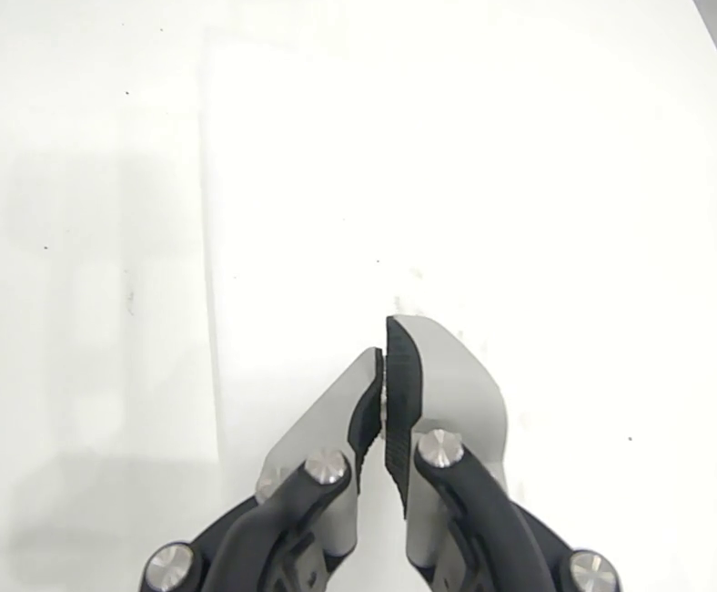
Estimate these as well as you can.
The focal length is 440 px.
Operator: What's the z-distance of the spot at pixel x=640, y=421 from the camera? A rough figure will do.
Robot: 20 cm.
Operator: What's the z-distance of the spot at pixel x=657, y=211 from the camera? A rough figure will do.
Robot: 26 cm.
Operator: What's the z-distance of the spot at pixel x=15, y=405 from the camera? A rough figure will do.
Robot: 14 cm.
